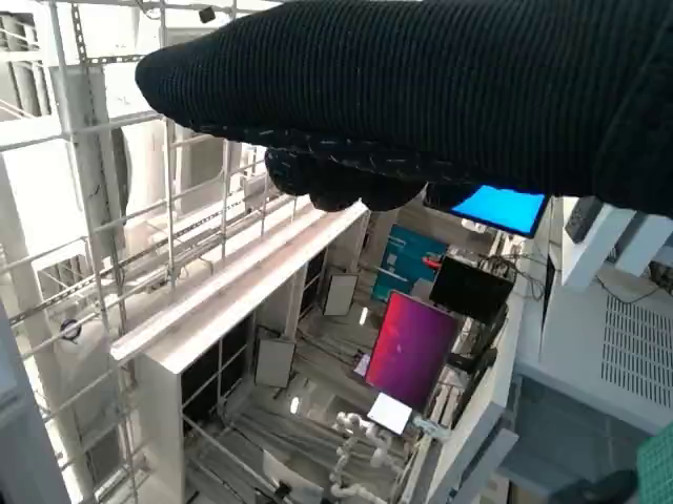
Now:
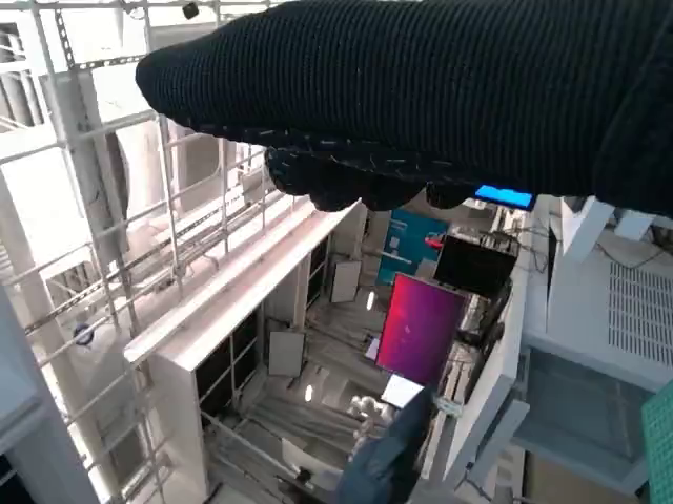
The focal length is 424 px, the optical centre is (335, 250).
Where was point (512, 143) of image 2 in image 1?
on the gripper
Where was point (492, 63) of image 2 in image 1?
on the gripper
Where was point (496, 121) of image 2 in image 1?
on the gripper
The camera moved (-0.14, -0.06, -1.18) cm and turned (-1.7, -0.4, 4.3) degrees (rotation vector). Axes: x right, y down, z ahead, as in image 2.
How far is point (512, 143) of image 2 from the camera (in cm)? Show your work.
In image 1: it moves with the camera, so can't triangulate
Estimated depth: about 5.7 cm
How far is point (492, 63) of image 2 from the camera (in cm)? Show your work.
In image 1: it moves with the camera, so can't triangulate
Estimated depth: about 5.5 cm
